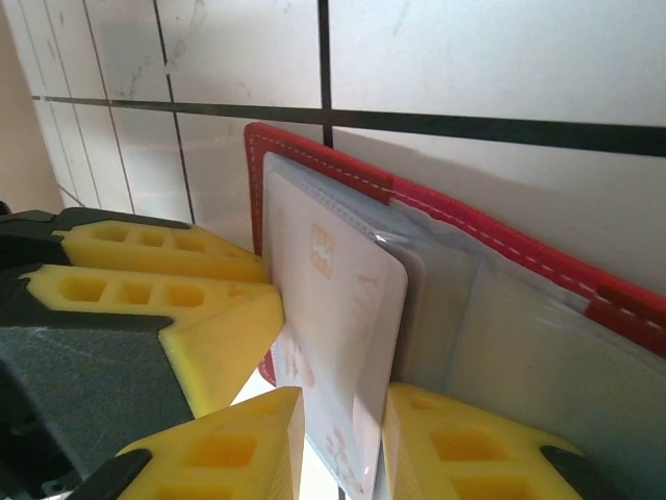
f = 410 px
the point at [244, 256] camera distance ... 13.4 cm.
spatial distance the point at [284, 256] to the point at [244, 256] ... 2.3 cm.
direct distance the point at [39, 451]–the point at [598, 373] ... 13.1 cm.
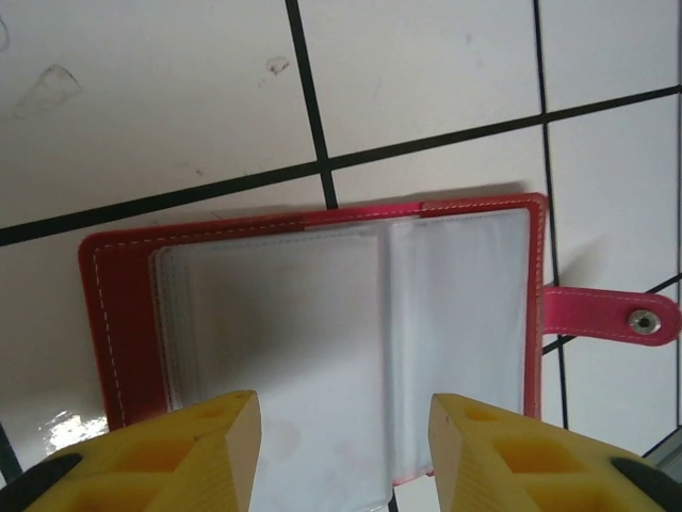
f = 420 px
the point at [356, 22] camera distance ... 12.7 cm.
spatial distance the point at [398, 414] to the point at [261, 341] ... 6.2 cm.
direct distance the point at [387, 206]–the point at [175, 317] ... 7.3 cm.
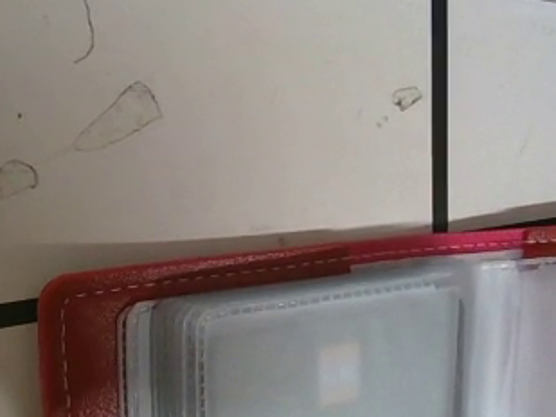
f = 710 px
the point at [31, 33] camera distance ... 10.7 cm.
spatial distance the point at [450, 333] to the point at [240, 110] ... 5.9 cm.
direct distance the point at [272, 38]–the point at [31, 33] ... 4.1 cm.
